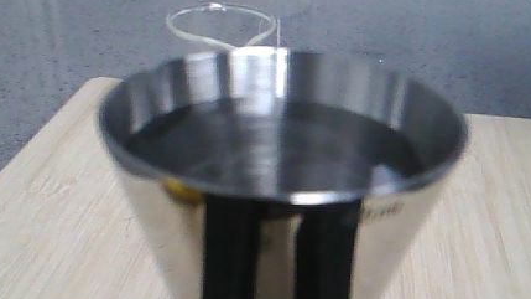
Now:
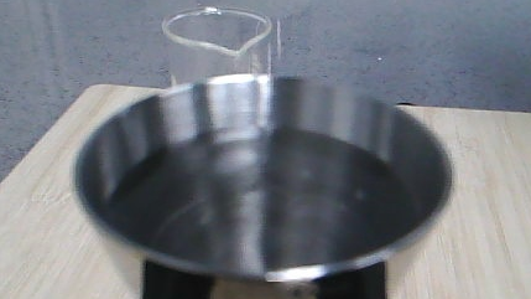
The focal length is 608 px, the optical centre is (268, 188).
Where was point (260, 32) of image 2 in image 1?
[263, 30]
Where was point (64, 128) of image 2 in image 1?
[64, 120]
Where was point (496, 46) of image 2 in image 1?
[497, 52]
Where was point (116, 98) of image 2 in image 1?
hidden
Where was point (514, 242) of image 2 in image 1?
[512, 247]
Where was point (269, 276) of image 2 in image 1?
moved
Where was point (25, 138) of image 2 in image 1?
[23, 129]
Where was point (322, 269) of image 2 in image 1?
moved
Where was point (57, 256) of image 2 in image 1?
[55, 248]
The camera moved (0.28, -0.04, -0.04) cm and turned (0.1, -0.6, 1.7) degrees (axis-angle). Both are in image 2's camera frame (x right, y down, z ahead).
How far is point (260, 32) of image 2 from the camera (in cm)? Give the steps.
In image 1: (263, 30)
Lens distortion: small
Without the rotation = (263, 30) rotated by (-0.1, 0.6, -1.7) degrees = (265, 31)
Disparity in x = 265 - 260 = 5 px, too small to triangulate
Depth: about 28.4 cm
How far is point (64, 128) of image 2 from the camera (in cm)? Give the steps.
In image 1: (64, 120)
Lens distortion: small
Without the rotation = (64, 120) rotated by (-0.1, 0.6, -1.7) degrees = (69, 127)
Disparity in x = 69 - 64 = 5 px, too small to triangulate
Depth: about 32.2 cm
